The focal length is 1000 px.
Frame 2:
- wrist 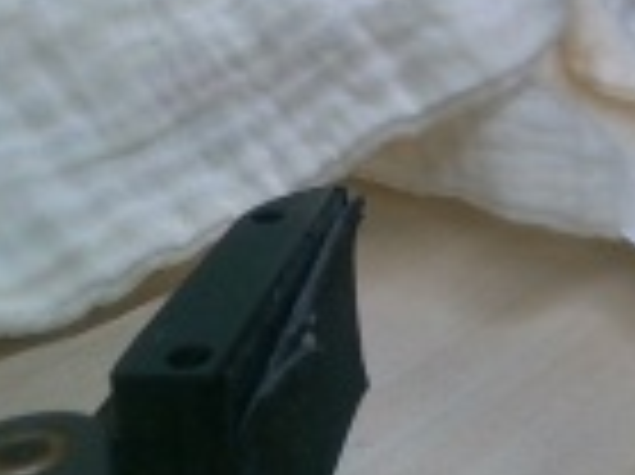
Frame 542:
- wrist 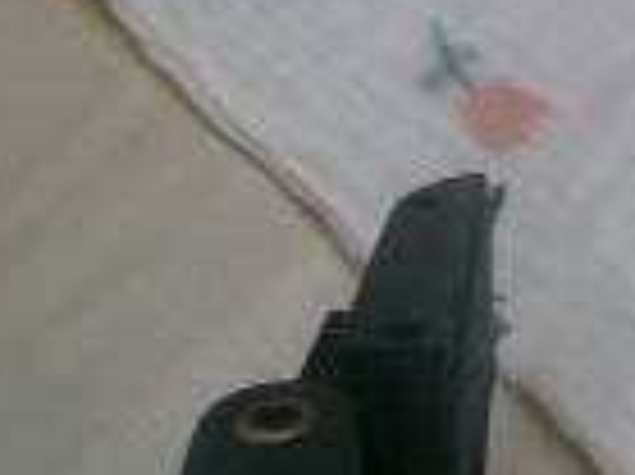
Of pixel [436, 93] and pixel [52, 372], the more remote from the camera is pixel [436, 93].
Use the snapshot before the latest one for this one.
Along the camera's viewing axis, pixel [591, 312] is nineteen centimetres out.
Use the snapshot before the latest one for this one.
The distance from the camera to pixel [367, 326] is nineteen centimetres.
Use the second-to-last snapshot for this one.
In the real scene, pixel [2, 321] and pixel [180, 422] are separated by twelve centimetres, point to point.
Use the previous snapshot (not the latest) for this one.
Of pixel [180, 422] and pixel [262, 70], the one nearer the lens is pixel [180, 422].
